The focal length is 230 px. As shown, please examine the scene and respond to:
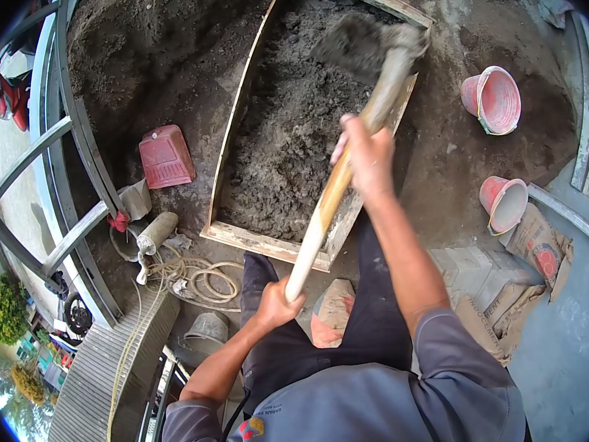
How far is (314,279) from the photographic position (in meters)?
1.284

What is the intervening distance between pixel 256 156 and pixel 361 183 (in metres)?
0.513

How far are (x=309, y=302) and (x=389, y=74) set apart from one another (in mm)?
1322

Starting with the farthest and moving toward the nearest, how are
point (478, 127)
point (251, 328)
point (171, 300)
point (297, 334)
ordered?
point (171, 300) > point (478, 127) > point (297, 334) > point (251, 328)

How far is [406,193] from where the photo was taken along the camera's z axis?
95.6cm

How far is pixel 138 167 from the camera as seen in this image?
3.181 feet

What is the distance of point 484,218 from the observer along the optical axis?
38.71 inches

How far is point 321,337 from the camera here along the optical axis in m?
1.063

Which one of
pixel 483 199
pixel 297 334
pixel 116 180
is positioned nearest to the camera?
pixel 297 334

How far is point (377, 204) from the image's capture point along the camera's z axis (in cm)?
31.1

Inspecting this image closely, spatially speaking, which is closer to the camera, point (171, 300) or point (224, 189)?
point (224, 189)

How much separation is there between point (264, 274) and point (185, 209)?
558 millimetres

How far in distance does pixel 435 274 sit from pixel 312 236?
22.7 centimetres

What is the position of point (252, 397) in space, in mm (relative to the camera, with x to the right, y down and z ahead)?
(-100, 391, 397)

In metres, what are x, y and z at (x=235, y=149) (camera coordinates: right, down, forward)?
(-0.205, -0.247, 0.749)

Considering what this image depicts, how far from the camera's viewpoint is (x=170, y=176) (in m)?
0.956

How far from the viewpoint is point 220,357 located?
385mm

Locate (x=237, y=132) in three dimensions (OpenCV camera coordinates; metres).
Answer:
(-0.192, -0.299, 0.719)

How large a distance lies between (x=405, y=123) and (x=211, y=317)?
161.6 cm

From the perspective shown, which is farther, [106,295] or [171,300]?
[171,300]

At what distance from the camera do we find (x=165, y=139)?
2.772 ft

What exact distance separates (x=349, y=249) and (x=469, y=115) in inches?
35.83

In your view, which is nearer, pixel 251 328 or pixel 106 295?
pixel 251 328
